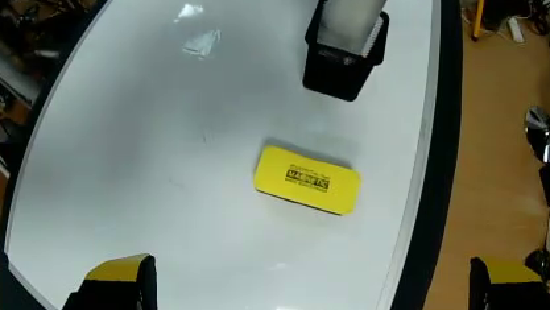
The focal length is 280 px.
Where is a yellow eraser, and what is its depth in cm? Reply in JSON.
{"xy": [286, 174], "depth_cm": 28.7}
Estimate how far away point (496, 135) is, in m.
1.288
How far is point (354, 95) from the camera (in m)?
0.337
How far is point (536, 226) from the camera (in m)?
1.155
